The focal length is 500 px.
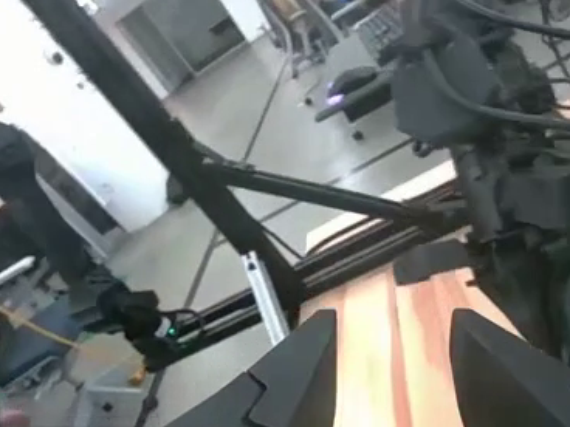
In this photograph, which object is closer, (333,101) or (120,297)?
(120,297)

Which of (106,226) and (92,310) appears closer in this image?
(92,310)

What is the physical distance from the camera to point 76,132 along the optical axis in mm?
4230

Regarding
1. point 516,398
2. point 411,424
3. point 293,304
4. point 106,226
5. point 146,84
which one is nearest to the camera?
point 516,398

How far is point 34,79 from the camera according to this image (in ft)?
13.44

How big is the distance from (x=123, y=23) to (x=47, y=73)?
105.4 cm

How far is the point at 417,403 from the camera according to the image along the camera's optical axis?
0.45 metres

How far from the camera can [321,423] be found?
8.0 centimetres

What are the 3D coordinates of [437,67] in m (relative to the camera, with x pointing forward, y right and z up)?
(0.292, 0.091, 0.087)

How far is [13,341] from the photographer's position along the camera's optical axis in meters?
2.28

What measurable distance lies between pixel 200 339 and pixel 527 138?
58.7 centimetres

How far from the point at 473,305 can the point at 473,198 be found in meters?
0.22

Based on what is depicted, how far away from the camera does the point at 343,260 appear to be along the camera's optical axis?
69.6cm

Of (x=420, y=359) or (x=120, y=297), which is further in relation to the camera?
(x=120, y=297)

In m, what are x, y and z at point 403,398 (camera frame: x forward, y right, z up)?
(0.465, 0.115, -0.179)

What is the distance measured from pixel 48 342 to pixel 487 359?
2.44m

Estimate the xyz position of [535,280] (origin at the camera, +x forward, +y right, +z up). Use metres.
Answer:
(0.313, 0.166, -0.044)

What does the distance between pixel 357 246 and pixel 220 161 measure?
22.2 centimetres

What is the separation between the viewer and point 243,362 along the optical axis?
676 millimetres

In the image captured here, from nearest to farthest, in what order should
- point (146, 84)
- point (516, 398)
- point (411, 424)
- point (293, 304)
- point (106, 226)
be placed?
point (516, 398) < point (411, 424) < point (146, 84) < point (293, 304) < point (106, 226)

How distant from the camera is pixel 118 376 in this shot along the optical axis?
263.6cm

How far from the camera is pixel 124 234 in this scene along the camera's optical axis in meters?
4.75

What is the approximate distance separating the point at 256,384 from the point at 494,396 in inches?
1.51
